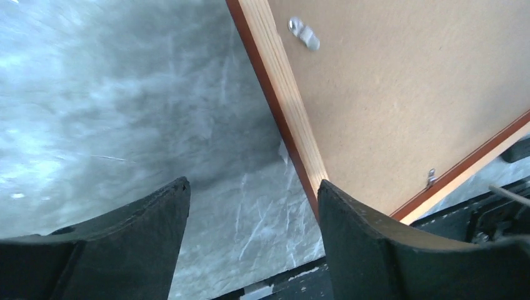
Q: Gripper needs to go left or right to reach the board at (x=398, y=103)?
A: With respect to the fingers, the board at (x=398, y=103) is located on the right.
Q: Sighting down the gripper, is the small metal clip at (x=302, y=31) within 2 cm of that line?
A: no
Q: How far is it, along the gripper's heading, from the fingertips to the board at (x=398, y=103) in centimeters?
A: The axial distance from the jaws to the board at (x=398, y=103) is 7.7 cm.
Q: how far till the fingertips are even with the small metal clip at (x=302, y=31)
Measure in centimeters.
A: The approach depth from the fingertips to the small metal clip at (x=302, y=31) is about 6.9 cm.
